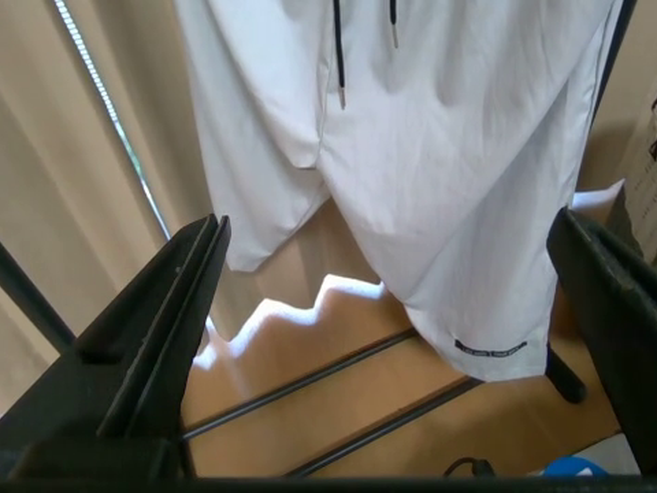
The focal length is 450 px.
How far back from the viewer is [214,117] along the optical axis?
561 mm

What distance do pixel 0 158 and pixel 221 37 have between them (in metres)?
0.392

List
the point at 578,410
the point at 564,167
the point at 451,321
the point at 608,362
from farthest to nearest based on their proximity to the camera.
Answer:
1. the point at 578,410
2. the point at 451,321
3. the point at 564,167
4. the point at 608,362

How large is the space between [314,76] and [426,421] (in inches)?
28.13

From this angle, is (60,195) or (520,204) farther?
(60,195)

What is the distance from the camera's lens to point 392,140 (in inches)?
16.98

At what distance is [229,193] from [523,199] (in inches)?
16.70

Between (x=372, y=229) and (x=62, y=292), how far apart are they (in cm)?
60.5

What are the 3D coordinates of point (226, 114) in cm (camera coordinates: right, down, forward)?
(-12.1, -15.8, 54.2)

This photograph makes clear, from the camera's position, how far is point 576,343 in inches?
37.54

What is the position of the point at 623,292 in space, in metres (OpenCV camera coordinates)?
(0.079, 0.012, 0.116)

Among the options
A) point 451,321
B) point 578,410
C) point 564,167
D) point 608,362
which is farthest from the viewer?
point 578,410

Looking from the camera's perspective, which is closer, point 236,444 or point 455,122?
point 455,122

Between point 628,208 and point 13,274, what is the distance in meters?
0.881

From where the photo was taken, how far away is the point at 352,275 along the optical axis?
1096mm

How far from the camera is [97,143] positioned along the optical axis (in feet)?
2.109

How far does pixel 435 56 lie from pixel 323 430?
2.439 ft

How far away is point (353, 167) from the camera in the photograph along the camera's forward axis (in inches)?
18.16

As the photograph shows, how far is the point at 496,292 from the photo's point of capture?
1.693 ft

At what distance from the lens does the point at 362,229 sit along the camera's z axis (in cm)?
49.9

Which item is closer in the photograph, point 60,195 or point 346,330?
point 60,195

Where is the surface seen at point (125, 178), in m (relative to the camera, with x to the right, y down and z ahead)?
(-0.303, -0.102, 0.688)

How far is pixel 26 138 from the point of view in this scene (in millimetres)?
655
